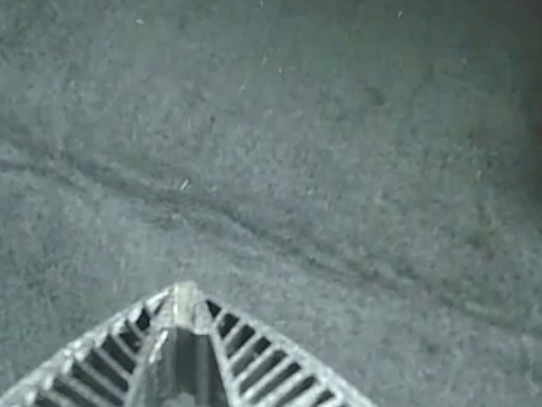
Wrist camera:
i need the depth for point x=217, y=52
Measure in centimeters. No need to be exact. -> 20 centimeters
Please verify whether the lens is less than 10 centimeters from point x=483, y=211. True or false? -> False
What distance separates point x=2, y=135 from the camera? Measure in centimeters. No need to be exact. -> 18 centimeters
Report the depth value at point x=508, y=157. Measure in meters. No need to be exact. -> 0.20 meters
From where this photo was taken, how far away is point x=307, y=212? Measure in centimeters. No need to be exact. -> 18 centimeters
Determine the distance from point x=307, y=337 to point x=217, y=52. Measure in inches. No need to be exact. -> 3 inches
